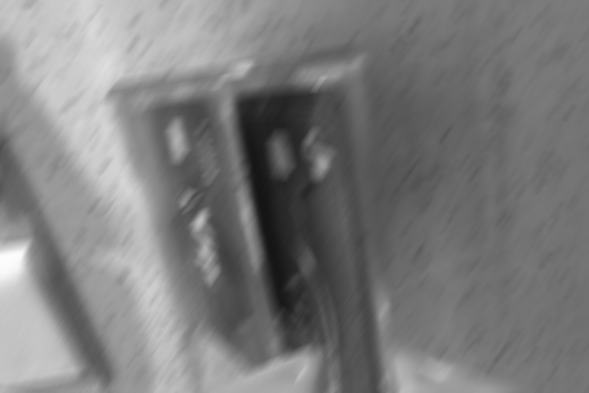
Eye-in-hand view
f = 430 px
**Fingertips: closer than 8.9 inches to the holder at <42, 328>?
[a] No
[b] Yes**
b

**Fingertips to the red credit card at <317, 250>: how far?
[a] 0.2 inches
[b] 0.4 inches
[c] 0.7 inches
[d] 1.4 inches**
d

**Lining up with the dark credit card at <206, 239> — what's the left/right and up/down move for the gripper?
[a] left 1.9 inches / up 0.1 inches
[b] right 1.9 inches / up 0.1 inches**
a

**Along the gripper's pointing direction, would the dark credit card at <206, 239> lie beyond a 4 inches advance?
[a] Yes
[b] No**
b

